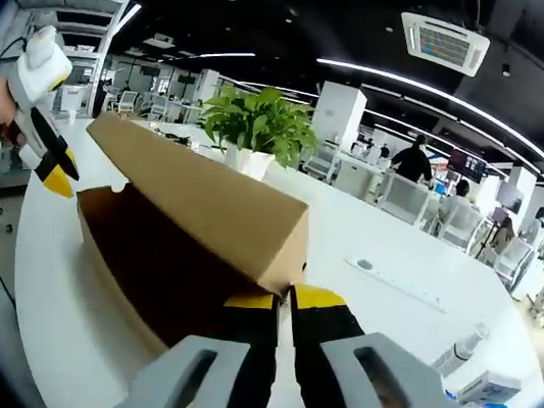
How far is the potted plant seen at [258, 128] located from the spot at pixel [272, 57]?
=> 17.6 feet
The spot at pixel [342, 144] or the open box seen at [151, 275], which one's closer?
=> The open box seen at [151, 275]
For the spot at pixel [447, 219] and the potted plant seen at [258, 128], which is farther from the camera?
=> The spot at pixel [447, 219]
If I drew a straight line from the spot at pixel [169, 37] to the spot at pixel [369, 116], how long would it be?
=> 20.8 feet
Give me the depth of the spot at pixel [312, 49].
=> 11.6 feet
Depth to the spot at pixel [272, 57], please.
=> 15.0 feet
